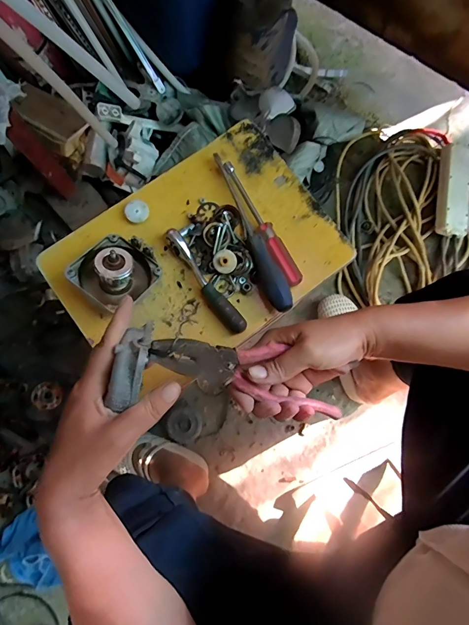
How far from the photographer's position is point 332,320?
0.341 m

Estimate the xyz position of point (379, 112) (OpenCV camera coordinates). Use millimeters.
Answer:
(410, -568, 1064)

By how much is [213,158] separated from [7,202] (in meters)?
0.608

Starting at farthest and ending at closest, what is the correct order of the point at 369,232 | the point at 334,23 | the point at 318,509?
1. the point at 334,23
2. the point at 369,232
3. the point at 318,509

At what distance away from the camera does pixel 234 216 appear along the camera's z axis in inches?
18.89

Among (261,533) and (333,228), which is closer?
(333,228)

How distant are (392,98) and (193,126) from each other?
68.6cm

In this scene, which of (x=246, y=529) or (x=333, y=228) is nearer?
(x=333, y=228)

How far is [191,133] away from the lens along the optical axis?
87.9 centimetres

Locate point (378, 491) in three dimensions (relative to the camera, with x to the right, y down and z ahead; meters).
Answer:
(0.313, 0.389, 0.815)

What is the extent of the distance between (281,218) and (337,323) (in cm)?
19.5

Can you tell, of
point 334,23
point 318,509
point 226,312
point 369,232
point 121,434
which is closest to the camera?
point 121,434

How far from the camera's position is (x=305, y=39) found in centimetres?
105.4

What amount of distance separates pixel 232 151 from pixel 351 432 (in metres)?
0.664

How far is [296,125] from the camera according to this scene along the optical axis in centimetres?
83.1

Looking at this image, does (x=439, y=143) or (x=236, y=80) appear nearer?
(x=236, y=80)

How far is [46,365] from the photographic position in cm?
91.7

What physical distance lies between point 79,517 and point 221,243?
1.042 feet

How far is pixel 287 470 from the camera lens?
0.827 m

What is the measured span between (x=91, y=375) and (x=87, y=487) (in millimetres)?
86

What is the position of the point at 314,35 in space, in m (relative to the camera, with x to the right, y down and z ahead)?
(0.229, -0.795, 1.074)

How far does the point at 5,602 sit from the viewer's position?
770 millimetres

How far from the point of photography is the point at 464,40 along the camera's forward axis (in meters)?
0.772
